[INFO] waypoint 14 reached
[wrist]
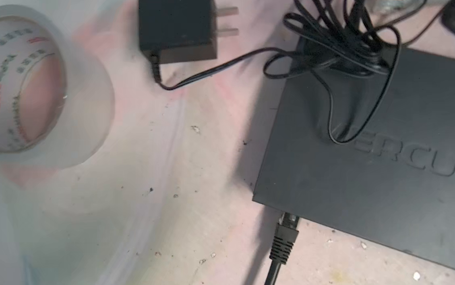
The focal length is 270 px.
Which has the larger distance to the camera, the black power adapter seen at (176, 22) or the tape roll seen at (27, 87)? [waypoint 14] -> the tape roll
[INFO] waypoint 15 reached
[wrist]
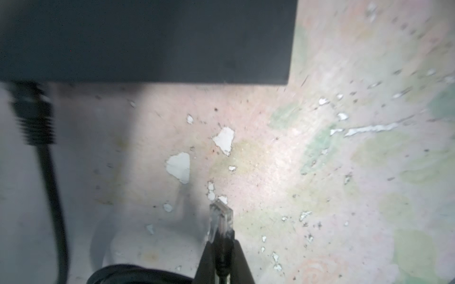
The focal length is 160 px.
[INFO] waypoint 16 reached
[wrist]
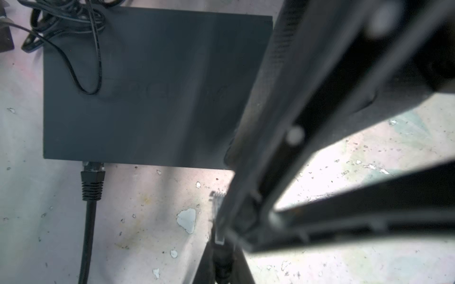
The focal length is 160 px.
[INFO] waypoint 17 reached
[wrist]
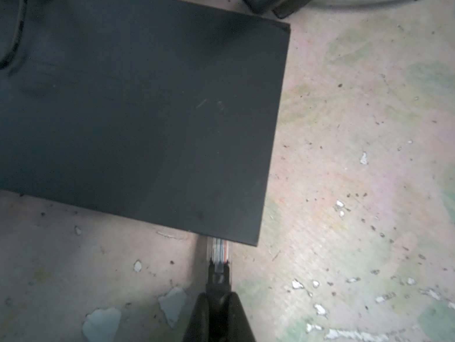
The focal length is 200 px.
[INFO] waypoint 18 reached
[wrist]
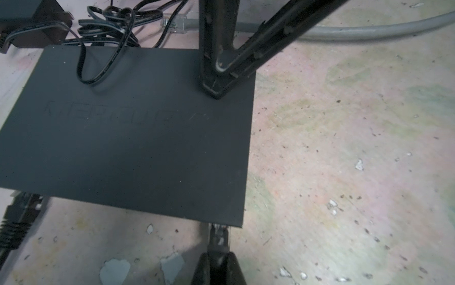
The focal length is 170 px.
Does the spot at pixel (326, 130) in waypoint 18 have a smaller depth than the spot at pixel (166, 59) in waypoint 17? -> no
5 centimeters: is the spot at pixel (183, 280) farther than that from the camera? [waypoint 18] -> yes
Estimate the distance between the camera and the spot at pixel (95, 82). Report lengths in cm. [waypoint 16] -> around 11.3 centimeters
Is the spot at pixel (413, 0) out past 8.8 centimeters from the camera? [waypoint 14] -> yes
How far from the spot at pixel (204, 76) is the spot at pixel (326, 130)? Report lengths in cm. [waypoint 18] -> around 8.8 centimeters
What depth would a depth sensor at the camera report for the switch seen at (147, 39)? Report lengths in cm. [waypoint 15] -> around 6.6 centimeters
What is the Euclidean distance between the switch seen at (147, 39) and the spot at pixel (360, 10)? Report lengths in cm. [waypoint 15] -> around 10.7 centimeters
